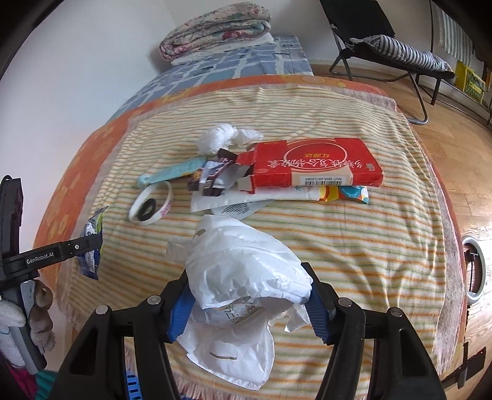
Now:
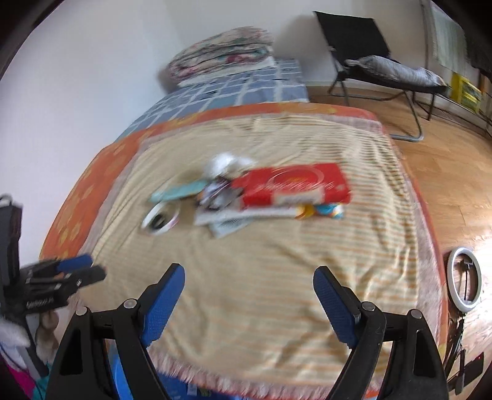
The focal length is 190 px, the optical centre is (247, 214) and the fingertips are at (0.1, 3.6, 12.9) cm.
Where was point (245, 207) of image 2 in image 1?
[254, 189]
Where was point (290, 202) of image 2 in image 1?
[311, 184]
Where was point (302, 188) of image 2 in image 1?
[325, 167]
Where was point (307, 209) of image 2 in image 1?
[329, 192]
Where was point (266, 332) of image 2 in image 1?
[286, 345]
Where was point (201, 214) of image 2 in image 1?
[200, 199]
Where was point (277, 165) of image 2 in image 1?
[290, 138]
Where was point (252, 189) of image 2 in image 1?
[262, 166]
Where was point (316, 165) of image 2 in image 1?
[337, 139]
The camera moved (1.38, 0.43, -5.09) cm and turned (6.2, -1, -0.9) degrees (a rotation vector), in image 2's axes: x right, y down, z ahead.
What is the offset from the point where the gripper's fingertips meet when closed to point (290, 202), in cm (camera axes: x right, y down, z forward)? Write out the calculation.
Same point in image 1: (311, 184)
Lens distortion: too large to triangulate
Depth by eye: about 22.2 cm
Right of the camera = (x - centre x) * depth / focal length = (290 - 247) * 22.2 / 190 = 5.0 cm
Down from the camera = (y - centre y) * depth / focal length = (202 - 214) * 22.2 / 190 = -1.4 cm
Offset = (right, down, depth) - fingertips = (5.0, -1.4, 22.2) - (0.1, 3.6, 12.9) = (4.9, -5.0, 9.3) cm
Is that point where the fingertips would close? no
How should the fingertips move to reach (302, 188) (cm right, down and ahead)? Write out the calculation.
Same point in image 1: (325, 167)
Lens distortion: too large to triangulate
Depth by eye: about 22.2 cm
Right of the camera: about 6.6 cm
Down from the camera: about -3.1 cm
Offset = (right, down, depth) - fingertips = (6.6, -3.1, 22.2) - (0.1, 3.6, 12.9) = (6.5, -6.7, 9.3) cm
Is that point where the fingertips would close? no
